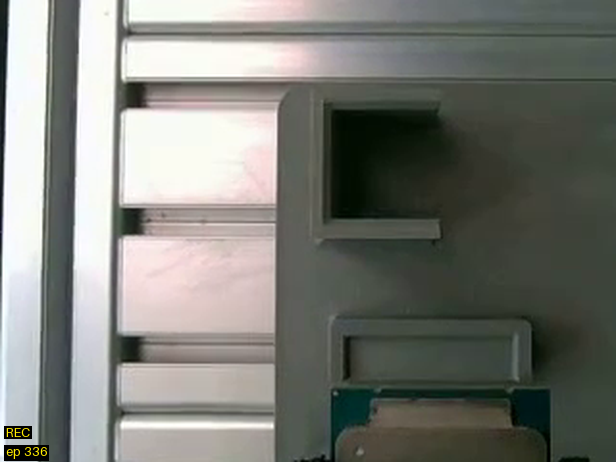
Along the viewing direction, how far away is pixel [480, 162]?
Approx. 229 millimetres
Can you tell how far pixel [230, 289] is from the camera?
Approx. 244 millimetres
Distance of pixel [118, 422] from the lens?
Approx. 249 millimetres
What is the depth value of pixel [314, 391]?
Approx. 233 millimetres
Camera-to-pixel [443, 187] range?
Approx. 230 millimetres
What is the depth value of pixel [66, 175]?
Approx. 251 millimetres
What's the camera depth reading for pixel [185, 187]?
Approx. 245 millimetres
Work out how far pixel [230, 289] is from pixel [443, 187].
Approx. 74 millimetres
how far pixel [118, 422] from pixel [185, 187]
Approx. 76 millimetres
